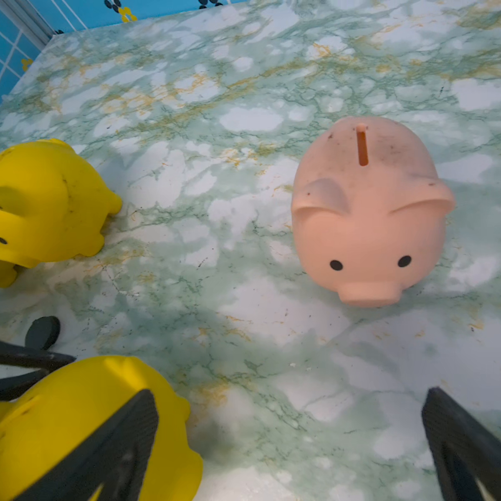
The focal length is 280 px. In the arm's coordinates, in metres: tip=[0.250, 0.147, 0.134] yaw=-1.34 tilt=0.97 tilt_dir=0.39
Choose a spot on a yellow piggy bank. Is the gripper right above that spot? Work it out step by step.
Yellow piggy bank: at (39, 201)
Going straight down, the gripper lands at: (322, 404)
Gap right in the picture ~ -0.238 m
Gap up in the picture ~ 0.150 m
Picture right, in the arm's axes = (cos(yaw), sin(yaw)) = (cos(-1.34), sin(-1.34)) = (0.229, -0.973)
Picture up, in the arm's axes = (-sin(yaw), cos(yaw)) = (0.973, 0.229)
Move = gap right * picture right + gap up * picture up = -0.238 * (0.229, -0.973) + 0.150 * (0.973, 0.229) = (0.091, 0.266) m
Goal = tip + move = (0.250, 0.147) + (0.091, 0.266) = (0.341, 0.413) m
Length of the move = sqrt(0.091**2 + 0.266**2) = 0.281 m
Lined up (within 0.02 m)? 0.281 >= 0.02, so no
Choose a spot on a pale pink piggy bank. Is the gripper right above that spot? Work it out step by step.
Pale pink piggy bank: at (373, 202)
Going straight down, the gripper lands at: (322, 404)
Gap right in the picture ~ 0.043 m
Gap up in the picture ~ 0.086 m
Picture right, in the arm's axes = (cos(yaw), sin(yaw)) = (cos(-1.34), sin(-1.34)) = (0.229, -0.973)
Picture up, in the arm's axes = (-sin(yaw), cos(yaw)) = (0.973, 0.229)
Move = gap right * picture right + gap up * picture up = 0.043 * (0.229, -0.973) + 0.086 * (0.973, 0.229) = (0.094, -0.022) m
Goal = tip + move = (0.250, 0.147) + (0.094, -0.022) = (0.344, 0.125) m
Length of the move = sqrt(0.094**2 + (-0.022)**2) = 0.097 m
Lined up (within 0.02 m)? 0.097 >= 0.02, so no
